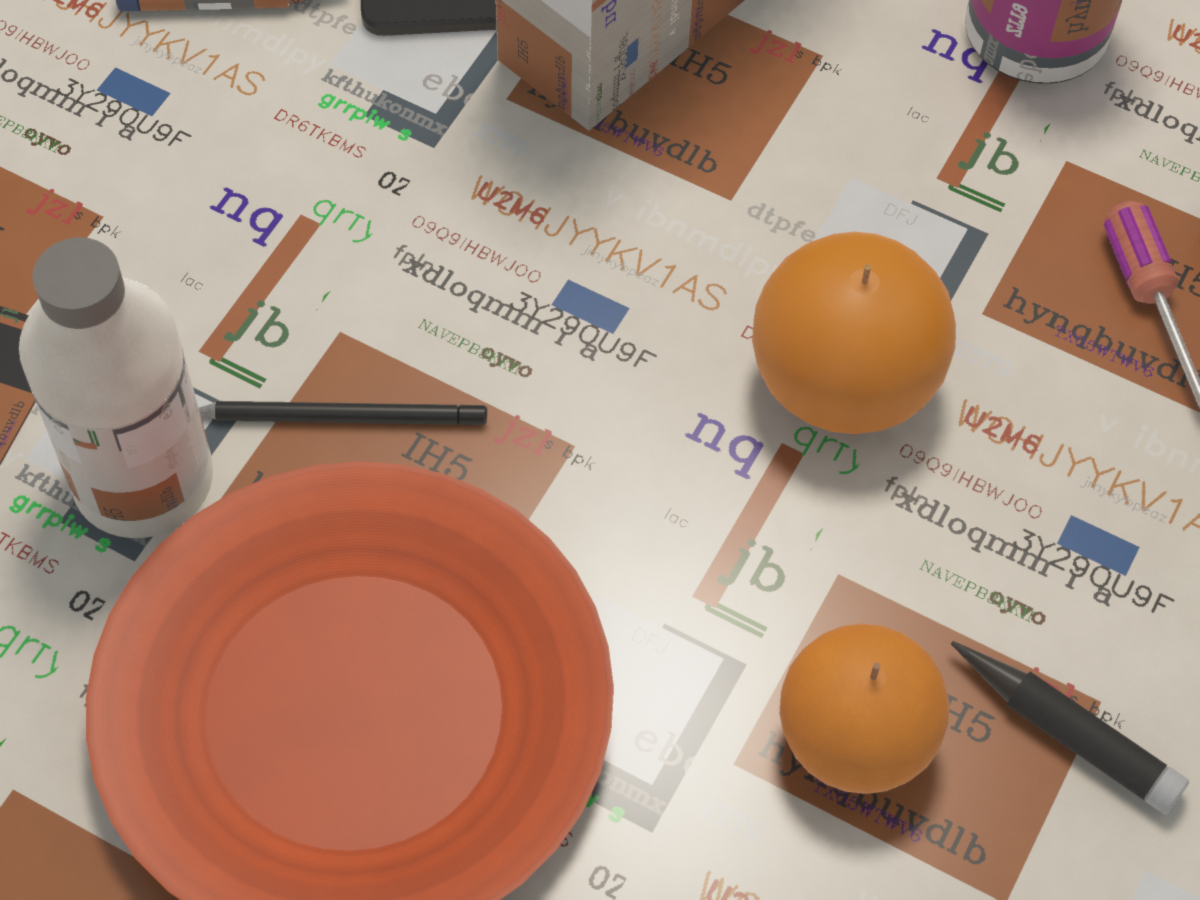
Tell me how far into the scene the bottle at (114, 393) sits, measured from the camera.
=> Its depth is about 82.2cm.
Tell me how far into the scene point (995, 540) sits, measured from the camera.
=> Its depth is about 92.0cm.
Tell me how far into the scene the screwdriver at (1148, 270) sits, measured from the camera.
=> Its depth is about 96.2cm.
